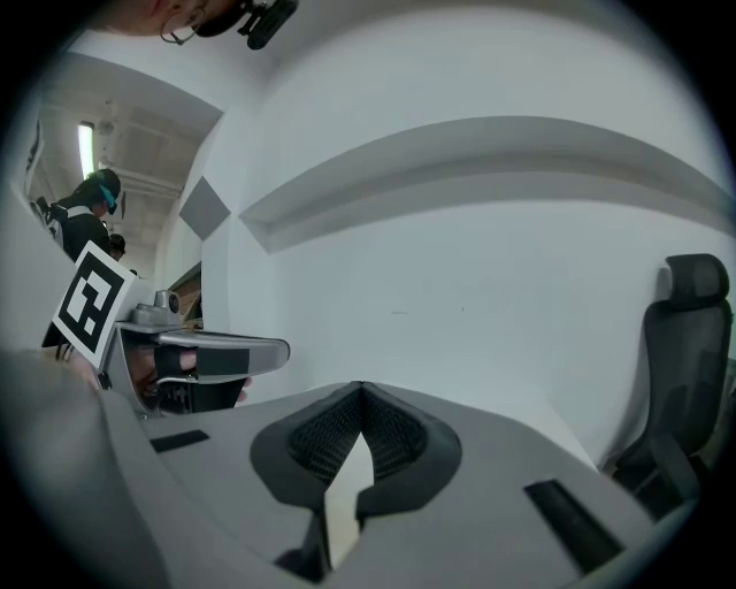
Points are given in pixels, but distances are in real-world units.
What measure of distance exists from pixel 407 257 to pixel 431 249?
6.9 centimetres

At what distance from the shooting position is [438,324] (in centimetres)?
44.2

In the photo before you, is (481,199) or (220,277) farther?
(220,277)

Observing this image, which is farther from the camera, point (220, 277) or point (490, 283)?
point (220, 277)

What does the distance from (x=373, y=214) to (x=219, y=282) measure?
0.66 m

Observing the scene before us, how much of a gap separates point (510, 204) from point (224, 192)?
985mm

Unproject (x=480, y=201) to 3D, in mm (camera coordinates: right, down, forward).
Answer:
(301, -247, 389)

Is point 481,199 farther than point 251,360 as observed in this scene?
Yes

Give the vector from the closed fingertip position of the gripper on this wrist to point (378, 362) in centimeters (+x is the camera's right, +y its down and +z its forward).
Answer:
(3.9, 15.8, 40.1)

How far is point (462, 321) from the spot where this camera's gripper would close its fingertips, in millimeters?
401

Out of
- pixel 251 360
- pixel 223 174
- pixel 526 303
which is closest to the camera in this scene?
pixel 251 360

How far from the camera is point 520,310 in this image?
1.174ft

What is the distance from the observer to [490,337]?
1.275 ft

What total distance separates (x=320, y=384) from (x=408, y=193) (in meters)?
0.71

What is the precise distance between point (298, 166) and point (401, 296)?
19.58 inches

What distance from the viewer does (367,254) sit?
0.52m

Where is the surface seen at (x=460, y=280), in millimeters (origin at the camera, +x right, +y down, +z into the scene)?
(239, -35, 419)

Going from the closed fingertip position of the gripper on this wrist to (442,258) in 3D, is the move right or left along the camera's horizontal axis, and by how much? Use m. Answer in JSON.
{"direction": "right", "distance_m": 0.203}

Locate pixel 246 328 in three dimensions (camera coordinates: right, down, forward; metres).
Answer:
(-0.477, 0.136, 0.595)

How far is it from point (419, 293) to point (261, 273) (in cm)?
64.0

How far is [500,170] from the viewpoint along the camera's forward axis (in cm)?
35.7

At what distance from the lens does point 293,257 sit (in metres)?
0.64

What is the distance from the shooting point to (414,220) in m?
0.46

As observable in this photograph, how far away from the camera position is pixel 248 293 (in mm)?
620

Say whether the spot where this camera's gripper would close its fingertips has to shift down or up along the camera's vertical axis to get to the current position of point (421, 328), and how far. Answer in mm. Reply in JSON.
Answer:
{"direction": "down", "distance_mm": 42}

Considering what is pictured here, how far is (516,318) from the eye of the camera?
0.36 meters

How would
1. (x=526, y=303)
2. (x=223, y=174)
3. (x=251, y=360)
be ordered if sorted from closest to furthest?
1. (x=251, y=360)
2. (x=526, y=303)
3. (x=223, y=174)
